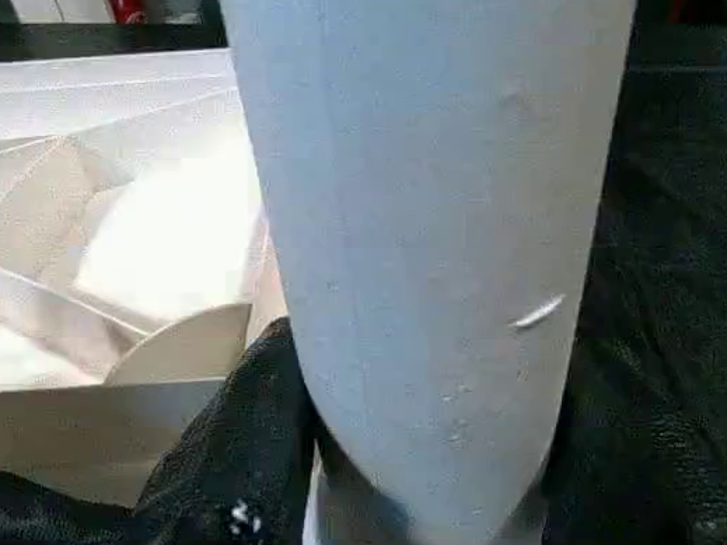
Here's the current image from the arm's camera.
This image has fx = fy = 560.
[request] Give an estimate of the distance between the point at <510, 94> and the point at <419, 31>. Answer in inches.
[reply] Roughly 0.4 in.
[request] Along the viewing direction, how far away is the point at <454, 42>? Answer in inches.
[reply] Roughly 1.8 in.
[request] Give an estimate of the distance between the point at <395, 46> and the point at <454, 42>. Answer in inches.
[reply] Roughly 0.2 in.
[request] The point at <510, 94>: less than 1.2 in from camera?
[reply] No.
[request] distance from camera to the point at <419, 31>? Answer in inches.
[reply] Roughly 1.8 in.
